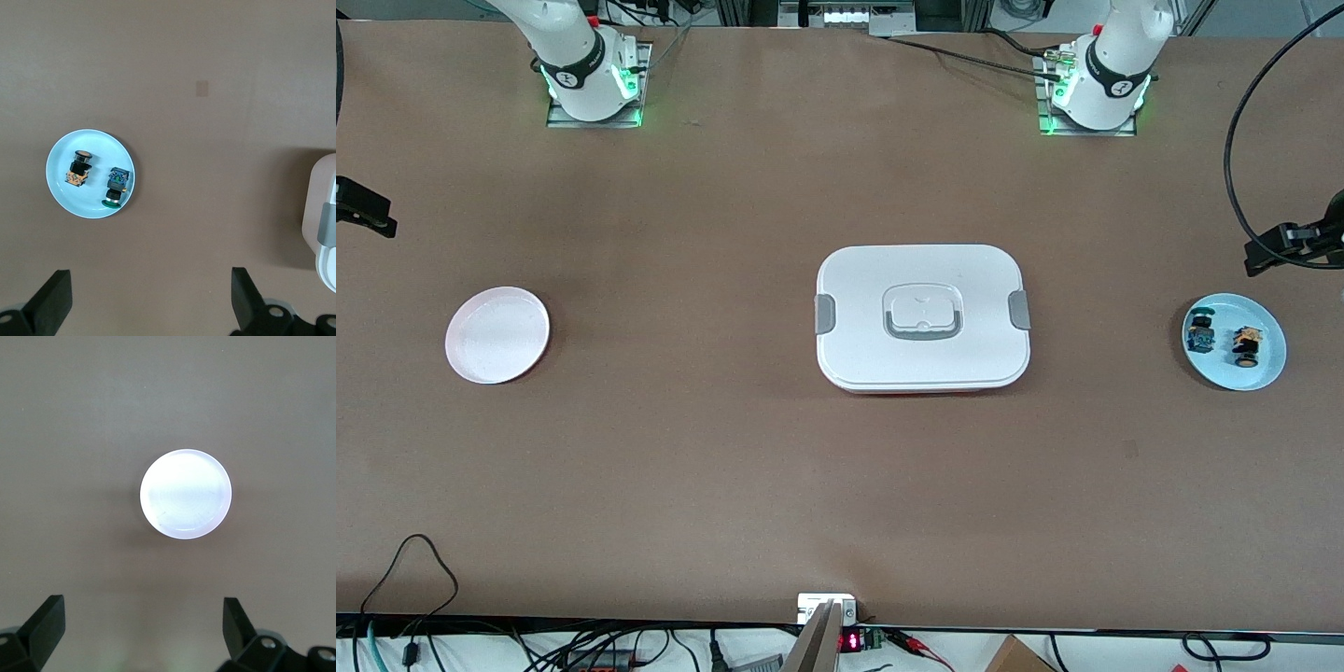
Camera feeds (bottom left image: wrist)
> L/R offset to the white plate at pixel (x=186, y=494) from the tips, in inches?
Right 2.4 inches
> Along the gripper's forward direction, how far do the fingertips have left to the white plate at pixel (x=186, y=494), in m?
About 0.405 metres
